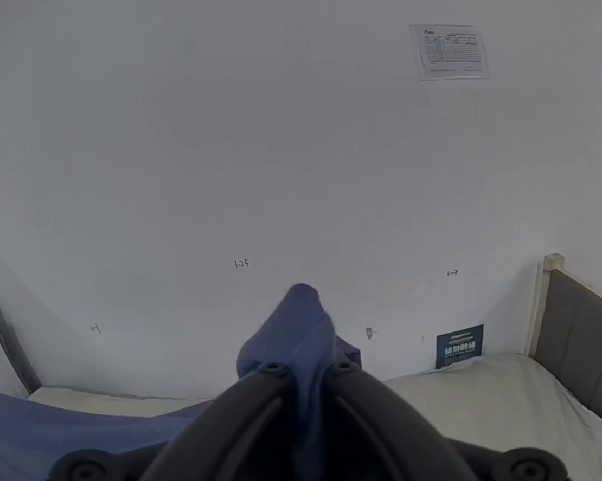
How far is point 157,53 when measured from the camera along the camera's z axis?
27.75 inches

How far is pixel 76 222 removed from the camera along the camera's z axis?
0.859 metres

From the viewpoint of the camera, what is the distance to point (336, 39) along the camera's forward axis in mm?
683

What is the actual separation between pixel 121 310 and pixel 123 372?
297 millimetres

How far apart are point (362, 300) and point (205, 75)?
2.531ft

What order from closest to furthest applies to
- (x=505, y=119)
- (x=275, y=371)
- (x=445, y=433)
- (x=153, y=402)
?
1. (x=275, y=371)
2. (x=445, y=433)
3. (x=505, y=119)
4. (x=153, y=402)

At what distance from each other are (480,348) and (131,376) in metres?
1.288

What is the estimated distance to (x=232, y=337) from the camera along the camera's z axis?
0.927 meters

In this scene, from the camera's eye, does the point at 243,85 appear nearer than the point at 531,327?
Yes

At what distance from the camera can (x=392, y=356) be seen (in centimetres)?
93.3

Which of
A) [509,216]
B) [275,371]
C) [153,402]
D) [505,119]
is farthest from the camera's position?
[153,402]

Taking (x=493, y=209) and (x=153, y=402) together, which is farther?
(x=153, y=402)

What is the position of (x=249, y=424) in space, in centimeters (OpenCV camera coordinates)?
(-1.3, 4.6, 6.7)

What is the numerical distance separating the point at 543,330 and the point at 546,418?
31.5 cm

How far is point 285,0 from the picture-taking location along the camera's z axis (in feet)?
2.147

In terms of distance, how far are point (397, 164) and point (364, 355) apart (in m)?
0.595

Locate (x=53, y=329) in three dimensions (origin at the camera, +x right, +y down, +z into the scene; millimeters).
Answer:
(-1037, 390, 993)

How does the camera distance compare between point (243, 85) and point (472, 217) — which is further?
point (472, 217)

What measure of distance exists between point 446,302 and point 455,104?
0.587 metres

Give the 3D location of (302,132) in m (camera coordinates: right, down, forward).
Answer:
(0.004, -0.276, 0.758)

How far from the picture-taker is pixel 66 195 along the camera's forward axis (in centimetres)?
83.4

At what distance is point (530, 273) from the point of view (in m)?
0.837

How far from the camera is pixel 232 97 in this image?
2.421 feet
